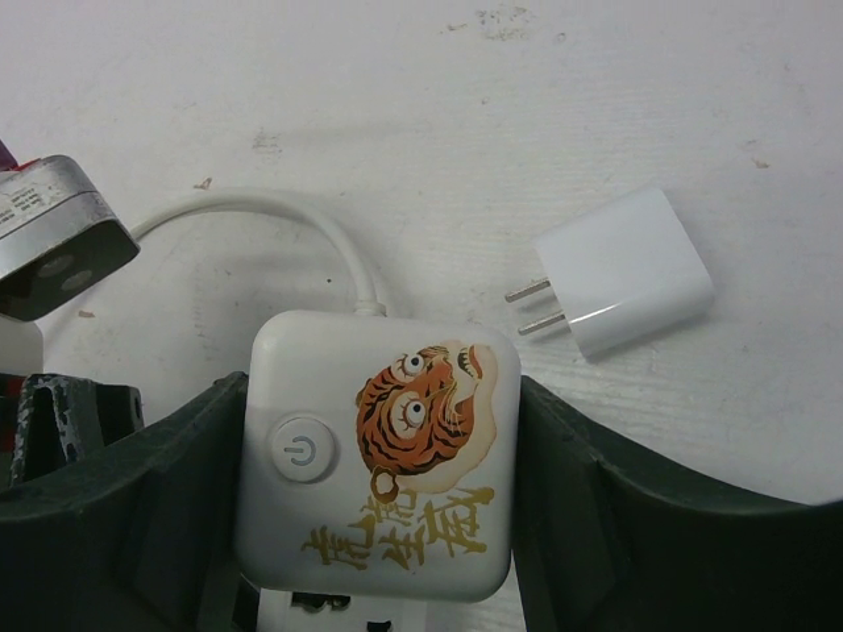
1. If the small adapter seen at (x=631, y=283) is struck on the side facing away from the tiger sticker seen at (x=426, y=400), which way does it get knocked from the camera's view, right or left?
Left.
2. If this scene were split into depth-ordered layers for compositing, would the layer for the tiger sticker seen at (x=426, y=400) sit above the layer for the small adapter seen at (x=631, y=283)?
Yes.
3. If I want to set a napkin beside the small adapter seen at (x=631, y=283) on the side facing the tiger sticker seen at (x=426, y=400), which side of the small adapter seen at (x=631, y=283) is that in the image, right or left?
Left.
